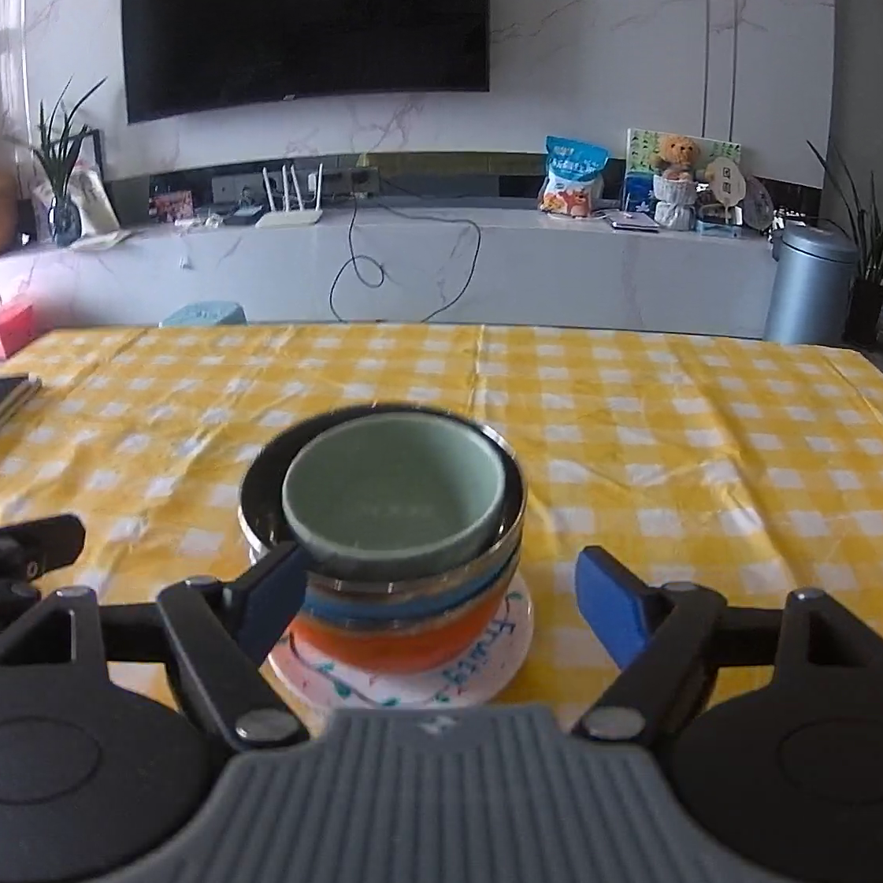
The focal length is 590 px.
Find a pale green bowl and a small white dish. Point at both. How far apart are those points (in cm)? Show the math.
Pale green bowl: at (392, 496), depth ≈ 28.8 cm
Small white dish: at (326, 684), depth ≈ 26.8 cm
Gap in the image plane ≈ 9.9 cm
Depth gap = 28.8 − 26.8 = 2.0 cm
Total distance = √(gap in the image plane² + depth gap²) = √(9.9² + 2.0²) = 10.1 cm
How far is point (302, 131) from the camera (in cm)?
170.5
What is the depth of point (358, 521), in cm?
27.3
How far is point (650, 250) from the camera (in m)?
1.580
